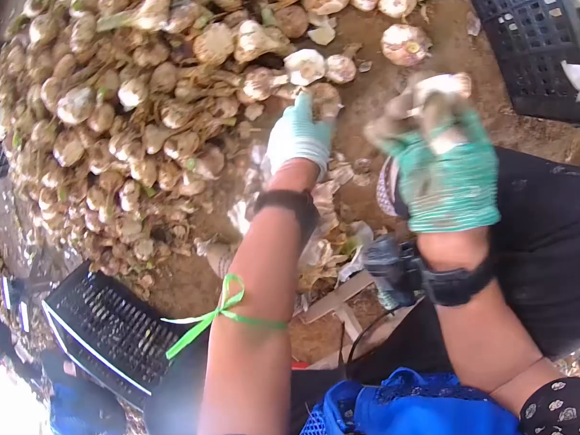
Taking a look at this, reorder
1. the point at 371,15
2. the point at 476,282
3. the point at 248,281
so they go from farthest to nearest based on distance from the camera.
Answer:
the point at 371,15 → the point at 248,281 → the point at 476,282

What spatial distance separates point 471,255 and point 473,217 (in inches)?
1.18

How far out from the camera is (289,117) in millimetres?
336

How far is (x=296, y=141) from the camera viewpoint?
331mm

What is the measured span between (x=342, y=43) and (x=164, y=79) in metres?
0.279

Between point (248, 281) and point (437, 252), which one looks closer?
point (437, 252)

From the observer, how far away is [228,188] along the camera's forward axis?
21.20 inches

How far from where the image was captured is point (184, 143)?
40.6 centimetres

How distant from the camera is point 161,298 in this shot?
28.04 inches

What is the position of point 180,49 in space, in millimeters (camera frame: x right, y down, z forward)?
(-171, -229, 350)

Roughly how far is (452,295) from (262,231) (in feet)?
0.581

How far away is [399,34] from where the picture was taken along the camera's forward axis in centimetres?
34.3

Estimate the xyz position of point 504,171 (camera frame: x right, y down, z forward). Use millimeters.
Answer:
(214, -45, 236)

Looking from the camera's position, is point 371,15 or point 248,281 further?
point 371,15

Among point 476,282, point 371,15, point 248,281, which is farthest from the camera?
point 371,15

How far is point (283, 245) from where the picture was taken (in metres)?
0.282

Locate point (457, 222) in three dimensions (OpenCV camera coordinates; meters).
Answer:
(0.109, 0.005, 0.169)

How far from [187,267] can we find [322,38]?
0.543 metres

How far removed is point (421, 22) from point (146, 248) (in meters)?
0.656

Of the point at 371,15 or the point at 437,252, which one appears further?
the point at 371,15

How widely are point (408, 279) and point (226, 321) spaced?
156 mm

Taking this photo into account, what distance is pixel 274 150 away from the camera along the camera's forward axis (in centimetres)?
35.5

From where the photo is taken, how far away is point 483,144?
17.0 centimetres
